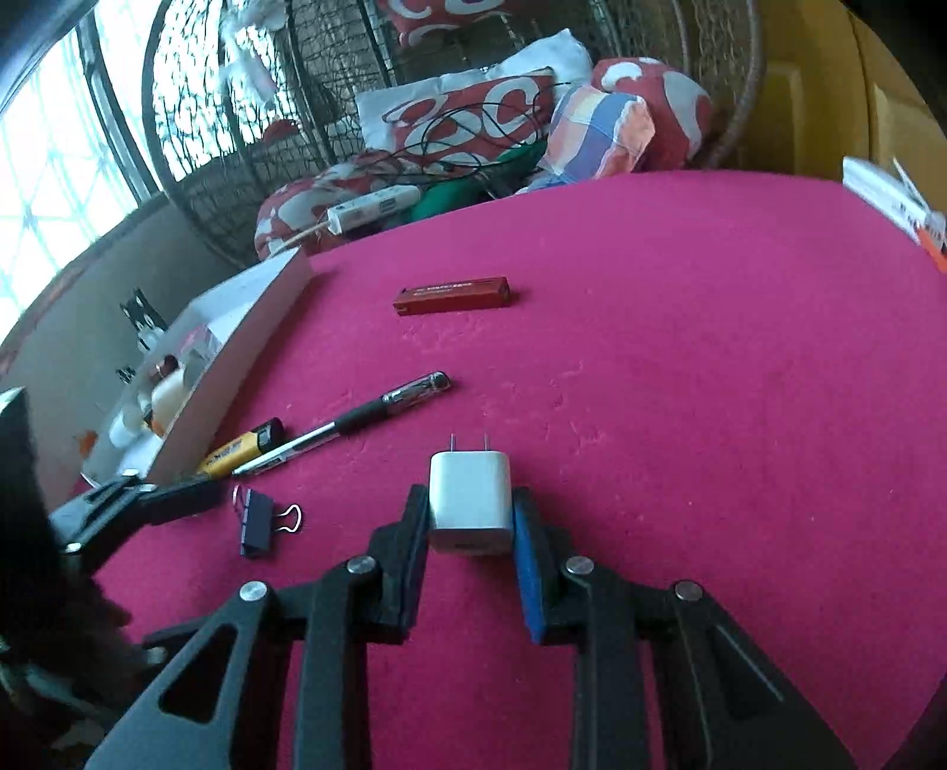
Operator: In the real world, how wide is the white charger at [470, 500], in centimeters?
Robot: 2.6 centimeters
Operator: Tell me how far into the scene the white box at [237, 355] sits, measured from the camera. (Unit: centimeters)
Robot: 25.8 centimeters
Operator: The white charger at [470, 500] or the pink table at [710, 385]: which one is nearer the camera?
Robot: the white charger
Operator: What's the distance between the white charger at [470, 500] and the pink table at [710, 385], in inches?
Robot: 4.4 inches
